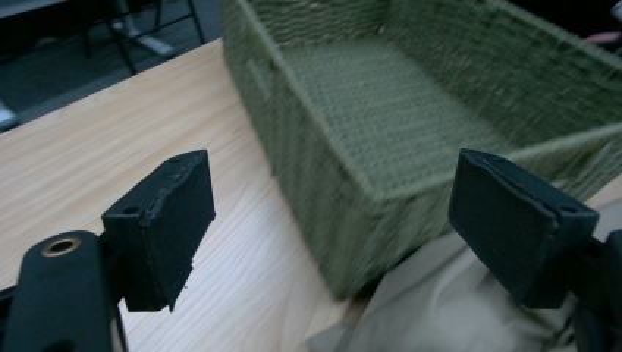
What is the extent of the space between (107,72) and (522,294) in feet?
6.421

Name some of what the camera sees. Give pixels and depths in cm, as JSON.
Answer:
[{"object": "green woven basket", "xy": [382, 123], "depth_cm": 37.7}, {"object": "cloth", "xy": [442, 308], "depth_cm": 22.2}]

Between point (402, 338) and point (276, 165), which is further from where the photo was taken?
point (276, 165)

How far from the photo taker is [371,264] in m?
0.207

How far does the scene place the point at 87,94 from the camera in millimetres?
1477

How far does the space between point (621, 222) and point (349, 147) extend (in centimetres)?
26.1

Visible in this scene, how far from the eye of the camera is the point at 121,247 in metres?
0.069

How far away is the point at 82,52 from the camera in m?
1.726

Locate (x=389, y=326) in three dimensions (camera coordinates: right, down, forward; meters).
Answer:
(0.054, 0.103, 0.218)

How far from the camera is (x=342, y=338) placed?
0.704 feet

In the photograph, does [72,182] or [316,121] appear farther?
[72,182]

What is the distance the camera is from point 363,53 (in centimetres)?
49.3

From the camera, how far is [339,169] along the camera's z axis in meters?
0.176

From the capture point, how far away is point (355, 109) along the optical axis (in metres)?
0.395

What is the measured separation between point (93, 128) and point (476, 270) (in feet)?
1.303

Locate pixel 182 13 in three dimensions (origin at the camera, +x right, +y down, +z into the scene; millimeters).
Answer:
(-812, -1026, 1997)

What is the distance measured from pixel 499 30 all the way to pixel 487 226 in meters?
0.349

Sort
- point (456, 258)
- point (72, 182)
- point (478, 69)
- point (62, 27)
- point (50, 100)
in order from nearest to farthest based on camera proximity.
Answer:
point (456, 258) < point (72, 182) < point (478, 69) < point (50, 100) < point (62, 27)
